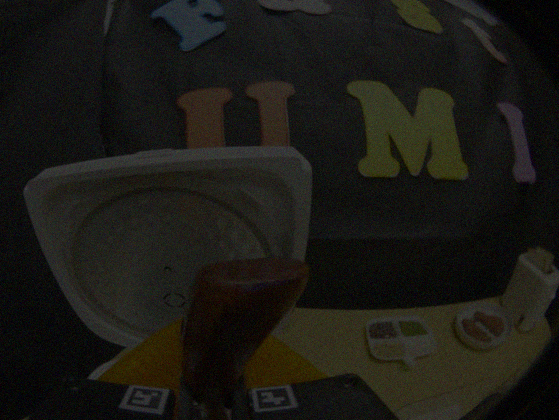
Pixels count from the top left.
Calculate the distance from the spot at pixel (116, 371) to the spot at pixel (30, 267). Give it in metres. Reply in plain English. The spot at pixel (116, 371) and the spot at pixel (30, 267) are 0.675 metres apart.
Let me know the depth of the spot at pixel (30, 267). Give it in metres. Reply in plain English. The spot at pixel (30, 267) is at a depth of 0.404 metres.
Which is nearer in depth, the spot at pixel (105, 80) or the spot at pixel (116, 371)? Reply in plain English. Measured from the camera, the closer of the spot at pixel (105, 80) and the spot at pixel (116, 371) is the spot at pixel (116, 371).
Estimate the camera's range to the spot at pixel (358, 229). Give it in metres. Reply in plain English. The depth of the spot at pixel (358, 229) is 0.650 metres.
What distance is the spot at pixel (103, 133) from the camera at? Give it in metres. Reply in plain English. In this image, the depth of the spot at pixel (103, 133) is roughly 0.626 metres.
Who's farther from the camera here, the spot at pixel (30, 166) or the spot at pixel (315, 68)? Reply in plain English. Of the spot at pixel (30, 166) and the spot at pixel (315, 68), the one farther from the camera is the spot at pixel (315, 68).
